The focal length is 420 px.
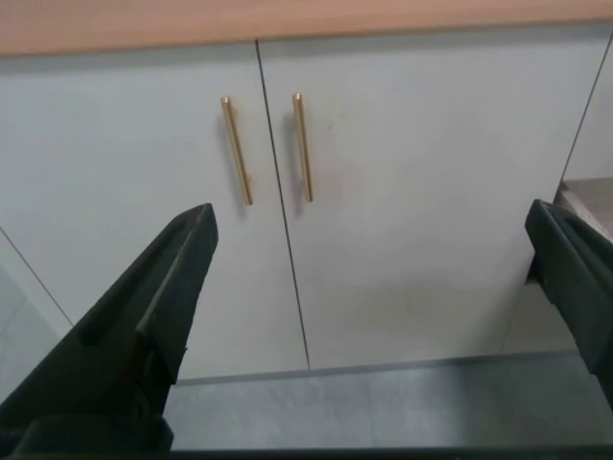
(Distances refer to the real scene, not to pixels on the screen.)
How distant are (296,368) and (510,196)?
1.680ft

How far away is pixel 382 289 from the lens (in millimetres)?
683

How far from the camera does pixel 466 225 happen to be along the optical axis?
1.978 feet

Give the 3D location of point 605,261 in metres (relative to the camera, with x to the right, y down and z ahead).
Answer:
(0.069, 0.007, 0.091)

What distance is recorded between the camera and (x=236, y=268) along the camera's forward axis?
2.062 feet

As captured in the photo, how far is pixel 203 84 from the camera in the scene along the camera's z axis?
44.6cm

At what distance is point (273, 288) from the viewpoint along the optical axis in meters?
0.663

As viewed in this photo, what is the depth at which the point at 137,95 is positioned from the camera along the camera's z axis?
0.449 m

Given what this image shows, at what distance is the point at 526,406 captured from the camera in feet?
2.754

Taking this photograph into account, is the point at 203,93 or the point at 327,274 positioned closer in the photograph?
the point at 203,93

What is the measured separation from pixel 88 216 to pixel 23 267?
5.17 inches

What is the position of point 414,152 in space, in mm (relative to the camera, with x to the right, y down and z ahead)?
(136, -98, 518)

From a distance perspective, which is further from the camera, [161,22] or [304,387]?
[304,387]

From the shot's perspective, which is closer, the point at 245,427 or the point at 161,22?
the point at 161,22

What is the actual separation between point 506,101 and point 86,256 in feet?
1.883

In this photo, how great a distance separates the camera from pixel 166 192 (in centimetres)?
53.1

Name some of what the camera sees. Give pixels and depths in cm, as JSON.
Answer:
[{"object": "cabinet doors", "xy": [358, 192], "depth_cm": 55.3}]

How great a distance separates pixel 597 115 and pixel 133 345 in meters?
0.600
